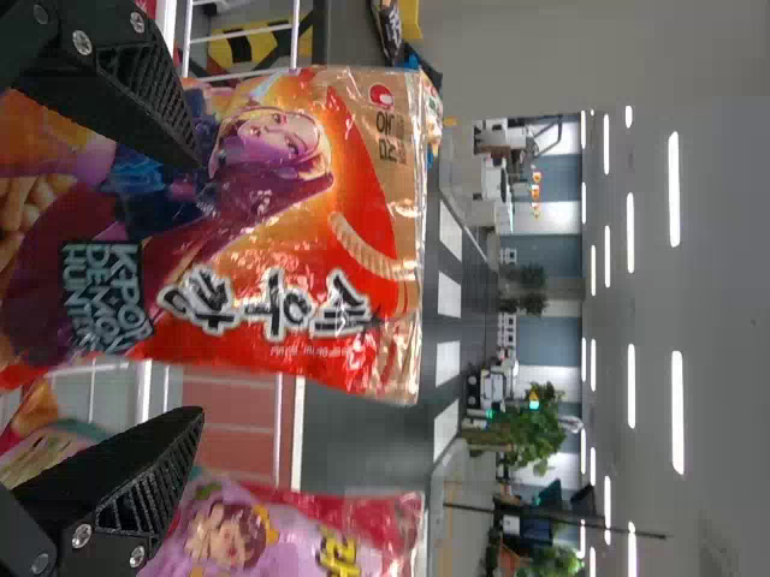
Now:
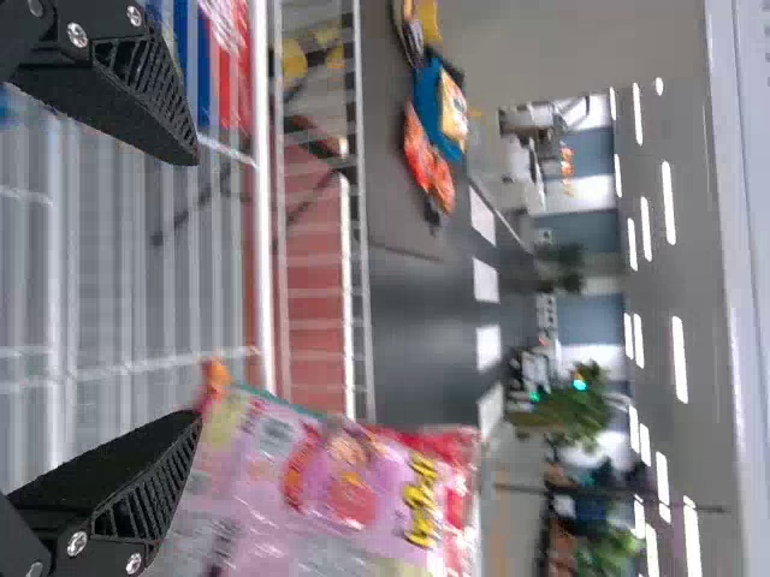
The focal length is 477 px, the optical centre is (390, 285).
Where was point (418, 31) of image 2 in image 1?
[396, 21]
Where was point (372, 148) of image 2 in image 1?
hidden
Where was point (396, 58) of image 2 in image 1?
[371, 47]
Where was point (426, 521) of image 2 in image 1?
out of view
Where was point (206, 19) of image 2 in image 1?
out of view
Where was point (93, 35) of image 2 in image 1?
on the gripper
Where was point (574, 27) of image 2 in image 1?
[557, 39]
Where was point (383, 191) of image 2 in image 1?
hidden
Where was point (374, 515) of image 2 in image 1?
out of view
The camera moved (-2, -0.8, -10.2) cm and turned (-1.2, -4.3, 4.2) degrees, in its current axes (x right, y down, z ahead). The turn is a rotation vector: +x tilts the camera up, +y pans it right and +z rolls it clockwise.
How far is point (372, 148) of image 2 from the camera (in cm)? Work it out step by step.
Same point in image 1: hidden, so can't triangulate
Depth by eye ≈ 115.5 cm
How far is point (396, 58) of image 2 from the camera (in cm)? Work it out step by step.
Same point in image 1: (371, 47)
Lens distortion: small
Corrected for the turn = (371, 47) rotated by (1.2, 4.3, -4.2) degrees = (389, 36)
Shift in y = 36 − 58 = -22 px
Pixels from centre = 36 − 285 = -249 px
Depth = (focal length × move down − pixels from centre × move ahead) / shift = (477 × (-0.8) − (-249) × (-10.2)) / (-22) = (-381.6 − 2539.8) / (-22) = -2921.4 / (-22) = 132.8 cm
